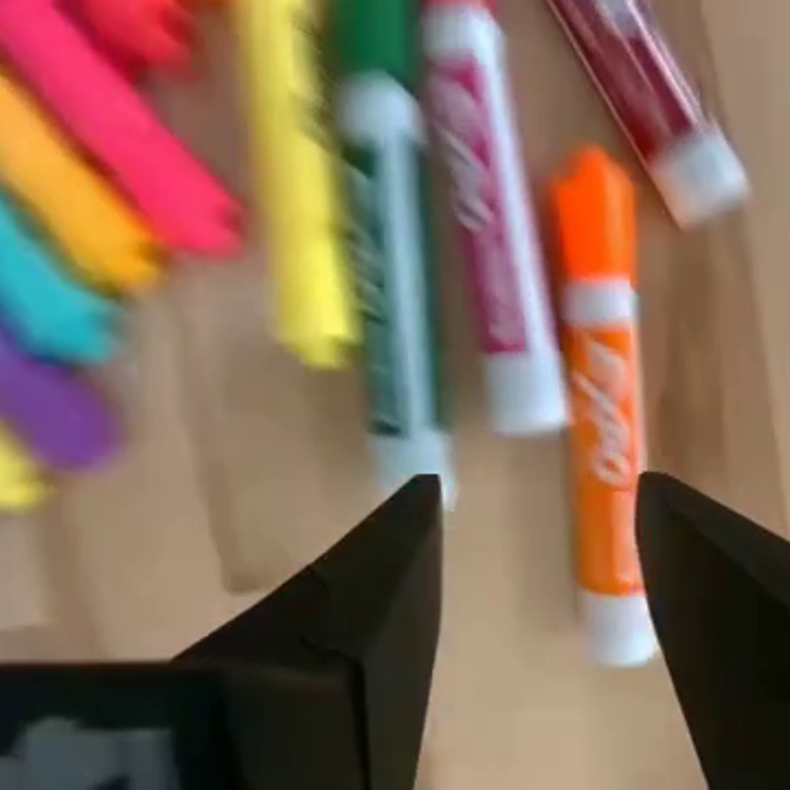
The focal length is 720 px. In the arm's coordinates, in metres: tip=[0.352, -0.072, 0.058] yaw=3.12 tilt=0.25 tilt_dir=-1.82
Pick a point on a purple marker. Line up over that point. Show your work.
Purple marker: pixel (34, 393)
Spot straight below the gripper: (512, 434)
Gap right in the picture ≈ -0.103 m
Gap up in the picture ≈ 0.013 m
Picture right, in the arm's axes = (cos(yaw), sin(yaw)) = (cos(3.12), sin(3.12)) = (-1.000, 0.022)
Picture up, in the arm's axes = (-sin(yaw), cos(yaw)) = (-0.022, -1.000)
Move = gap right × picture right + gap up × picture up = -0.103 × (-1.000, 0.022) + 0.013 × (-0.022, -1.000) = (0.103, -0.015) m
Goal = tip + move = (0.352, -0.072) + (0.103, -0.015) = (0.455, -0.087) m
Distance to move = √(0.103² + (-0.015)²) = 0.104 m
Lined up already (within 0.02 m)? 0.104 ≥ 0.02, so no
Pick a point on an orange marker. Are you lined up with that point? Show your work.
Orange marker: pixel (593, 194)
Spot straight below the gripper: (512, 434)
Gap right in the picture ≈ 0.016 m
Gap up in the picture ≈ 0.055 m
Picture right, in the arm's axes = (cos(yaw), sin(yaw)) = (cos(3.12), sin(3.12)) = (-1.000, 0.022)
Picture up, in the arm's axes = (-sin(yaw), cos(yaw)) = (-0.022, -1.000)
Move = gap right × picture right + gap up × picture up = 0.016 × (-1.000, 0.022) + 0.055 × (-0.022, -1.000) = (-0.017, -0.055) m
Goal = tip + move = (0.352, -0.072) + (-0.017, -0.055) = (0.335, -0.127) m
Distance to move = √((-0.017)² + (-0.055)²) = 0.058 m
Lined up (within 0.02 m)? 0.058 ≥ 0.02, so no
